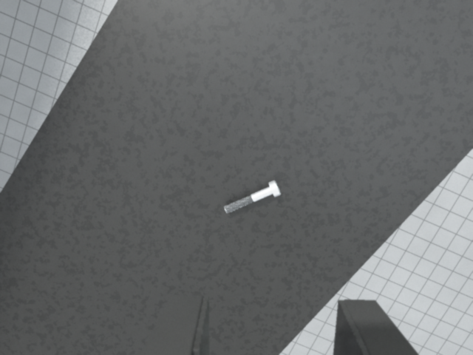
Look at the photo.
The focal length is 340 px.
[request] gripper to the point at (164, 282): go left or go right?
[reply] left
[request] gripper to the point at (446, 222): go left or go right?
[reply] right
[request] gripper to the point at (322, 229): go left or go right?
[reply] right
[request] Is the gripper going to be short of the bolt even after moving 10cm in the direction it points? Reply YES or NO.
[reply] YES
[request] fingertips to the point at (322, 229), forward component along the tool axis only?
[reply] about 15.7cm
[request] How far forward is the point at (446, 222), measured from the fingertips along where the gripper points?
[reply] about 15.6cm
